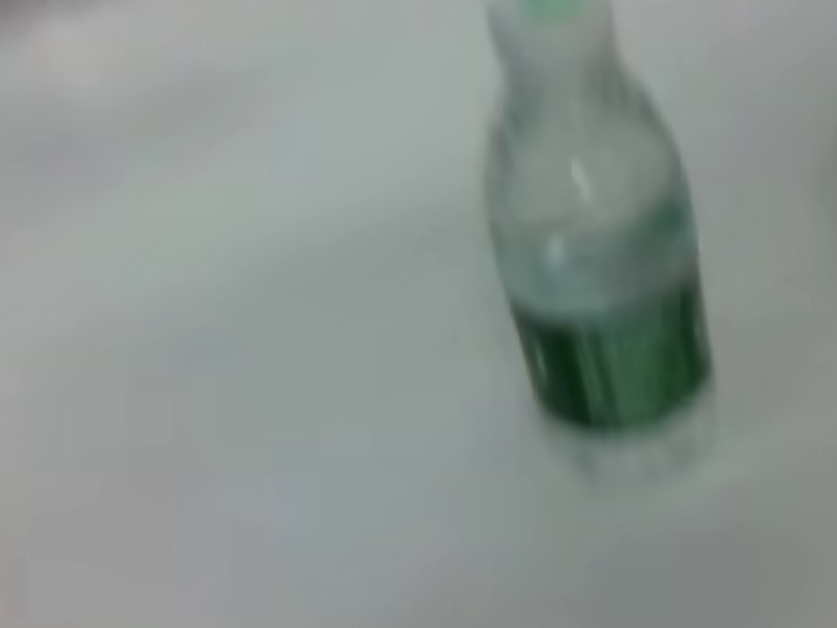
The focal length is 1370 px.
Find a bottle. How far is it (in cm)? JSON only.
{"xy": [590, 218], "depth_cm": 38.3}
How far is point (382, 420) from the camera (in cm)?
50.5
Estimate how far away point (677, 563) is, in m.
0.43
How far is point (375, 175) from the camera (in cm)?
62.8
